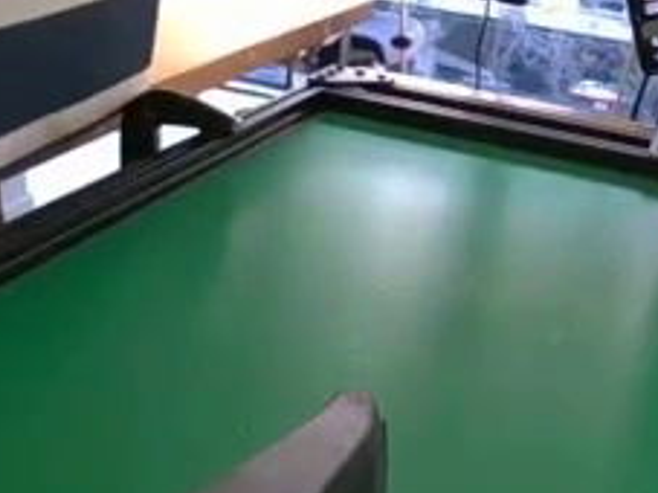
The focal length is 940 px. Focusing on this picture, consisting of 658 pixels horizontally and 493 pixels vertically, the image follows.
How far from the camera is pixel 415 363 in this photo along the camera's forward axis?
44.6 cm

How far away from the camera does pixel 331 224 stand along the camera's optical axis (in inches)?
23.19

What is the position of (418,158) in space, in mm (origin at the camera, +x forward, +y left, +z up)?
(717, -71, 67)

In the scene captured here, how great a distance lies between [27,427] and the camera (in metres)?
0.388

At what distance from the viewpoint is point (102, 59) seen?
57.0 centimetres

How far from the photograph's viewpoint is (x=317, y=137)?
74.2cm

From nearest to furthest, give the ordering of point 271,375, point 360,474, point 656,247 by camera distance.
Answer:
point 360,474, point 271,375, point 656,247

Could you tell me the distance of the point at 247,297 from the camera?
1.622 feet

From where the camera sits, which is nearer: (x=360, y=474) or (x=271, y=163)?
(x=360, y=474)

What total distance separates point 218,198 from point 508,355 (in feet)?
0.784

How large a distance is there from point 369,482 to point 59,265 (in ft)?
1.464

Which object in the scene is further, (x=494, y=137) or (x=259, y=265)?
(x=494, y=137)

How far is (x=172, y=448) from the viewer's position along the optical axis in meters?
0.376

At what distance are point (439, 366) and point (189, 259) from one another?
163mm

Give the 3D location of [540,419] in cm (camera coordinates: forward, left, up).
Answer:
(40.6, -9.4, -7.7)

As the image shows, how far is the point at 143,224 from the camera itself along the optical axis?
1.871 ft

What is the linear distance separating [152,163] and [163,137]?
0.236 feet

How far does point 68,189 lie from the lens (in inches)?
23.09

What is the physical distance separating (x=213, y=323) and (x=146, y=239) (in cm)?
10.4

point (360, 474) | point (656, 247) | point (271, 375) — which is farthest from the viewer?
point (656, 247)

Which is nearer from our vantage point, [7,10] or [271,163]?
[7,10]

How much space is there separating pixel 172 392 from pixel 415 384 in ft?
0.351

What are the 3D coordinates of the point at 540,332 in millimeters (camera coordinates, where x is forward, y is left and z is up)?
(480, -111, -45)
